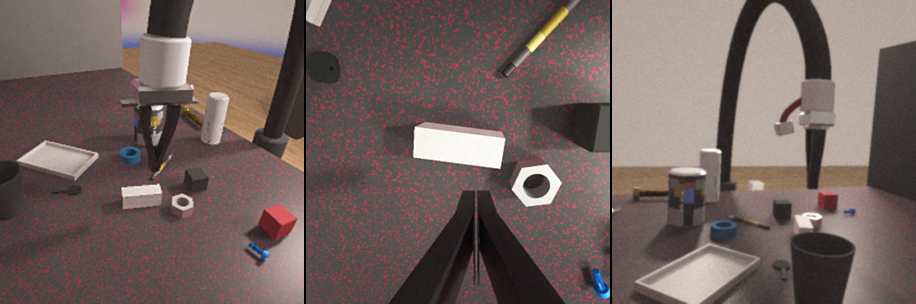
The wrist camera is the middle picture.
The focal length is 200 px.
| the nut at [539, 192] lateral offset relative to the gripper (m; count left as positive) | -0.062 |
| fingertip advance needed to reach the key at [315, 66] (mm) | 93 |
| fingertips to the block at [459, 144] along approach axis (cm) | 6.1 |
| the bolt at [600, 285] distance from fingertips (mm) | 211 |
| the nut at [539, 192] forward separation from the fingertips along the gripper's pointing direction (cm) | 8.0 |
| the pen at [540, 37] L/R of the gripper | right |
